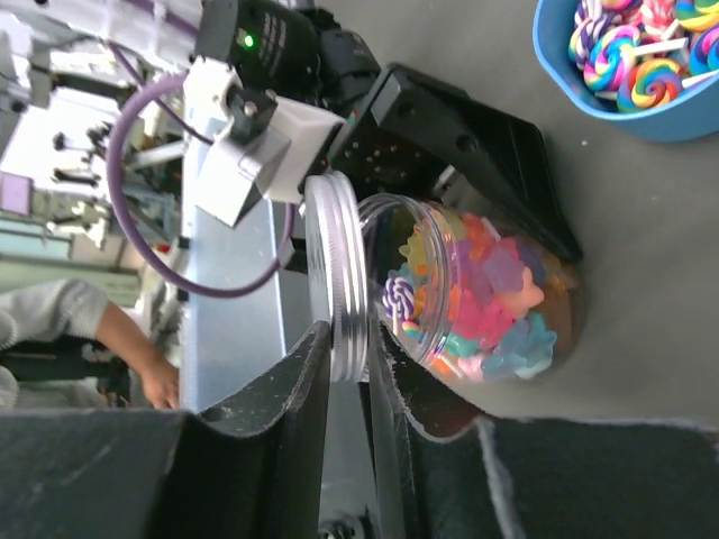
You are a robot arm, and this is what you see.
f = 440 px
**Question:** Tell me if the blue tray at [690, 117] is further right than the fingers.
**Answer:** yep

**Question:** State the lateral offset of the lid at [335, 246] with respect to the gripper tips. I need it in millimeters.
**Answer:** left by 4 mm

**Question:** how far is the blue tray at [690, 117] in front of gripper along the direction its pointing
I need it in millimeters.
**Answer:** approximately 65 mm

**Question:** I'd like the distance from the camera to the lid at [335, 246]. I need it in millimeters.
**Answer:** approximately 147 mm

